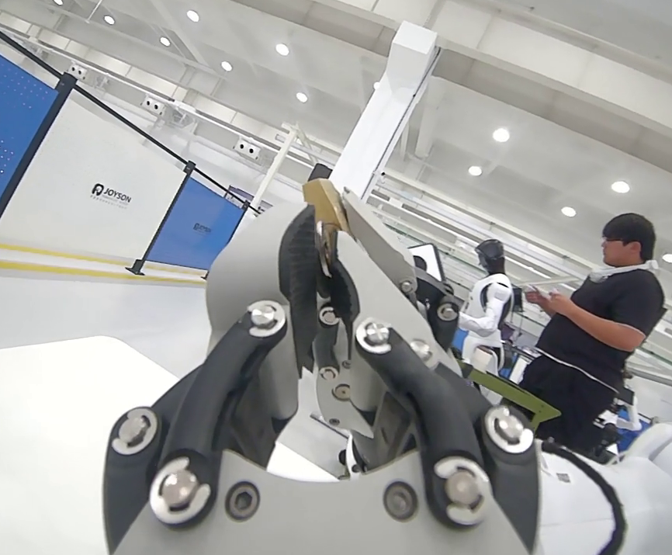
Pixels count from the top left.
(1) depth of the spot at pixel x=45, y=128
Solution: 1984 millimeters.
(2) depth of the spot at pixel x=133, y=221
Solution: 3075 millimeters.
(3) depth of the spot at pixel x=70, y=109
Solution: 2070 millimeters.
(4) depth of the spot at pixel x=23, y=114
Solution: 1841 millimeters.
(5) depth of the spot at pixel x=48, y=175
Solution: 2171 millimeters.
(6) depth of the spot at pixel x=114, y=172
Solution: 2625 millimeters.
